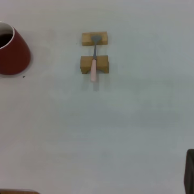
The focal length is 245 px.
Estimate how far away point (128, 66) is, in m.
0.571
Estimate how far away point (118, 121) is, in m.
0.505
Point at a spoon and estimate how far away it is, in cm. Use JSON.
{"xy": [93, 61], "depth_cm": 53.6}
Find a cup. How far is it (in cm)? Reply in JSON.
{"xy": [9, 52], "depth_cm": 50.6}
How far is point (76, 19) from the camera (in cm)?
64.1
